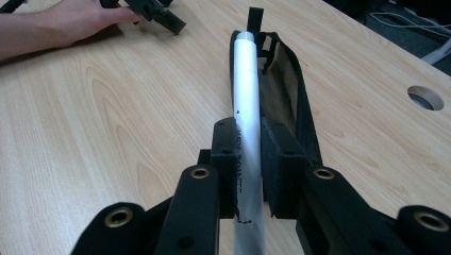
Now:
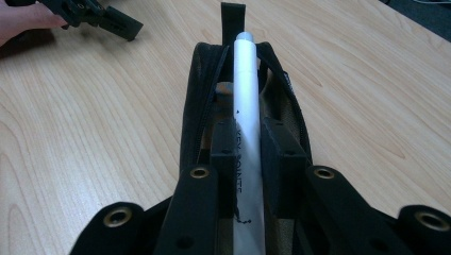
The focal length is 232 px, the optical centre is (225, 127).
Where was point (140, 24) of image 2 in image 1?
[184, 24]
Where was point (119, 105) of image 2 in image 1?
[175, 73]
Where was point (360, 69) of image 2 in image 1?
[333, 57]
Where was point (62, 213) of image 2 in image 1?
[150, 130]
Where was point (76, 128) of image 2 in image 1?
[149, 85]
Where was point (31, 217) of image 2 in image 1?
[131, 131]
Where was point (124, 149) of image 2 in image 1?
[183, 97]
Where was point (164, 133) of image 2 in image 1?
[207, 89]
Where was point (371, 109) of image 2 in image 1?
[341, 80]
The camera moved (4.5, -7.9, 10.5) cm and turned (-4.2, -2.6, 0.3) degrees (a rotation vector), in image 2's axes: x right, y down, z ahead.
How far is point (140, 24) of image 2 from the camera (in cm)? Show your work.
Match in image 1: (184, 24)
Lens distortion: small
Corrected for the turn = (184, 24) rotated by (4.2, 2.6, -0.3) degrees = (193, 4)
Disparity in x = 193 − 140 = 53 px
Pixels from centre = 193 − 225 = -32 px
Depth = (focal length × move right − pixels from centre × move ahead) ÷ disparity = (232 × 4.5 − (-32) × 10.5) ÷ 53 = (1044 − (-336)) ÷ 53 = 1380 ÷ 53 = 26.0 cm
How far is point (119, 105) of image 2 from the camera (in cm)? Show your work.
Match in image 1: (175, 73)
Lens distortion: small
Corrected for the turn = (175, 73) rotated by (4.2, 2.6, -0.3) degrees = (185, 56)
Disparity in x = 185 − 119 = 66 px
Pixels from centre = 185 − 225 = -40 px
Depth = (focal length × move right − pixels from centre × move ahead) ÷ disparity = (232 × 4.5 − (-40) × 10.5) ÷ 66 = (1044 − (-420)) ÷ 66 = 1464 ÷ 66 = 22.2 cm
